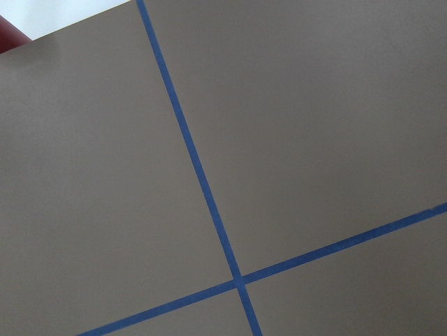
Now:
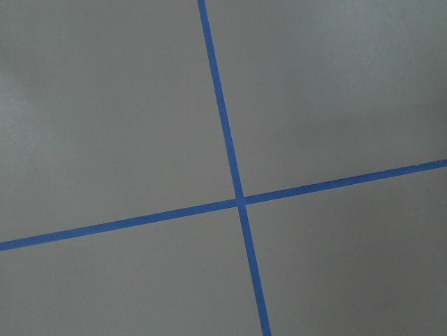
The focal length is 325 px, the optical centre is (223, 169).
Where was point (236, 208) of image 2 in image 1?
[235, 290]
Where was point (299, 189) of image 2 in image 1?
[301, 258]
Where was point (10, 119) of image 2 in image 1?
[1, 232]
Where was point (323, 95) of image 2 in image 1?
[311, 147]
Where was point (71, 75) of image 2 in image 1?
[50, 177]
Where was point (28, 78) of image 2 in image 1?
[11, 187]
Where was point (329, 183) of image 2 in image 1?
[333, 246]
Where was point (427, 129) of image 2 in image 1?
[438, 164]
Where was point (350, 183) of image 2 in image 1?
[358, 242]
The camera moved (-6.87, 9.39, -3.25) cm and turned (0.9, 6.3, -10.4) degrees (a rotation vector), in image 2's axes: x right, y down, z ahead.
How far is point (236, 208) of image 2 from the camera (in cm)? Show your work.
Same point in image 1: (235, 290)
Lens distortion: small
Corrected for the turn = (235, 290) rotated by (-0.9, -6.3, 10.4) degrees = (177, 293)
Parallax in y = 293 - 208 = 85 px
Pixels from centre = 293 - 169 = 124 px
Depth = (focal length · move down - pixels from centre · move ahead) / parallax = (325 · 9.39 - 124 · (-3.25)) / 85 = (3051.75 - (-403)) / 85 = 3454.75 / 85 = 40.6 cm
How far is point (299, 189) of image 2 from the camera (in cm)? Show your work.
Same point in image 1: (301, 258)
Lens distortion: small
Corrected for the turn = (301, 258) rotated by (-0.9, -6.3, 10.4) degrees = (247, 271)
Parallax in y = 271 - 189 = 82 px
Pixels from centre = 271 - 169 = 102 px
Depth = (focal length · move down - pixels from centre · move ahead) / parallax = (325 · 9.39 - 102 · (-3.25)) / 82 = (3051.75 - (-331.5)) / 82 = 3383.25 / 82 = 41.3 cm
